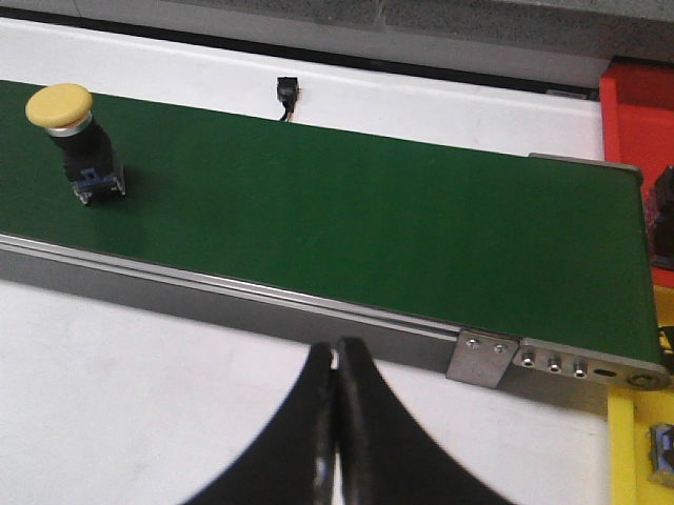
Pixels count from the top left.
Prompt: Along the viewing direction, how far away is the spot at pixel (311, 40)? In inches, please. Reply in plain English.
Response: The spot at pixel (311, 40) appears at a camera distance of 21.9 in.

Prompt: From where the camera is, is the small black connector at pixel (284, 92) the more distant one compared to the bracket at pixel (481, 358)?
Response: Yes

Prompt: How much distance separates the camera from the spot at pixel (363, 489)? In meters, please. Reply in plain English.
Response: The spot at pixel (363, 489) has a depth from the camera of 0.063 m.

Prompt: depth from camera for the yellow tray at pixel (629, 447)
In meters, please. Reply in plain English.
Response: The distance between the lens and the yellow tray at pixel (629, 447) is 0.294 m.

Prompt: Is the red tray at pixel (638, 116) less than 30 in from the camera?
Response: Yes

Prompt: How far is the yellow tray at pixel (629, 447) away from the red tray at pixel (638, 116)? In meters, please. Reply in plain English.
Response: The straight-line distance between the yellow tray at pixel (629, 447) and the red tray at pixel (638, 116) is 0.334 m.

